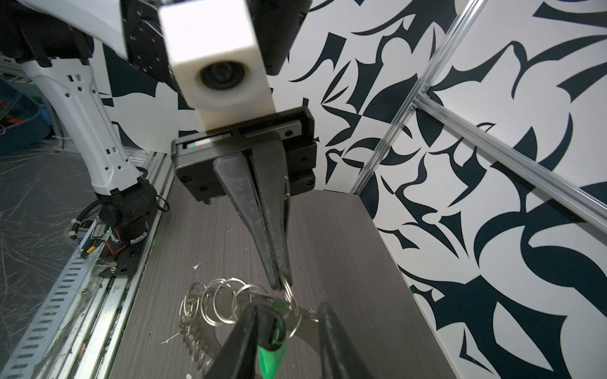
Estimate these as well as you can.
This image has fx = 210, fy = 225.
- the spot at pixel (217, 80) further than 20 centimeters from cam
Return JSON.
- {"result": false}
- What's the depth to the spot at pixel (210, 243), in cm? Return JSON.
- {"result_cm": 54.2}
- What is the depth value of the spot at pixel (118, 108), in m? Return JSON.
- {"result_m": 0.614}
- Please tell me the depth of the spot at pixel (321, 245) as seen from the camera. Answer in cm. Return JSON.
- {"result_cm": 65.1}
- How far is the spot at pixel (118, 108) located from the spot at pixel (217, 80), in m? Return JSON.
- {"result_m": 0.725}
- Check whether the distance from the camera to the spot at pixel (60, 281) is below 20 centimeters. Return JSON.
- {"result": false}
